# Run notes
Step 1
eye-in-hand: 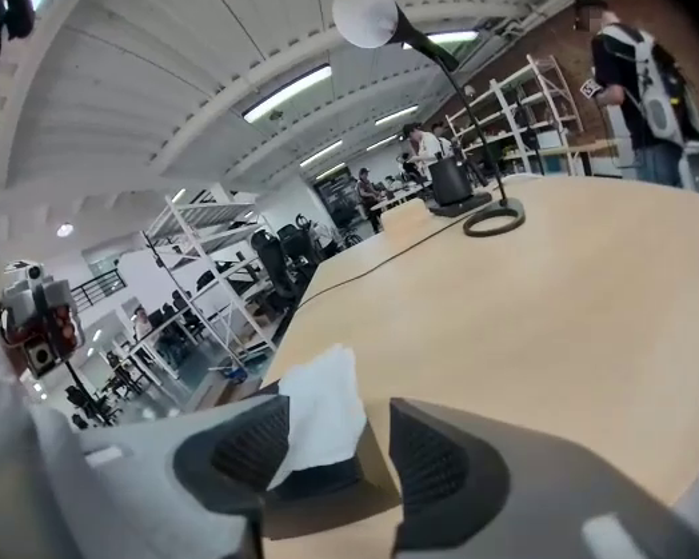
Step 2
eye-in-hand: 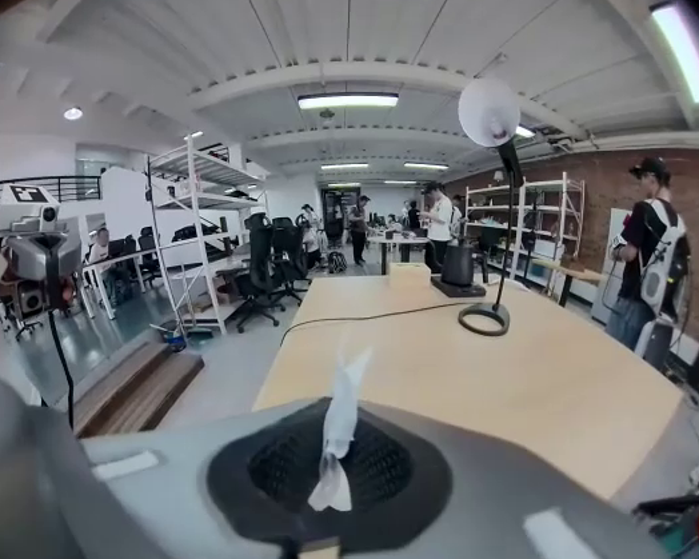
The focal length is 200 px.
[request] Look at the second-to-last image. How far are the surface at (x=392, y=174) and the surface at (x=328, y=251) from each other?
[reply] 281 cm
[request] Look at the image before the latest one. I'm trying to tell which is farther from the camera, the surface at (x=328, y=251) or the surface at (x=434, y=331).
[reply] the surface at (x=328, y=251)
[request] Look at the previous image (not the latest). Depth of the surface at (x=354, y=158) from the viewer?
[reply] 493 cm
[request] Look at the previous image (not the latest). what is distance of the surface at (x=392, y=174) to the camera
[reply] 494 cm
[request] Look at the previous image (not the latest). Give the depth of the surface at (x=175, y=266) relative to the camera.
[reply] 178 cm
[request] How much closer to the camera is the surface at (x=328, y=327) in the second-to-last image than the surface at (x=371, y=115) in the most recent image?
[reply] 258 cm
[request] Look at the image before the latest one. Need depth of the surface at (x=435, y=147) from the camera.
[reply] 230 cm
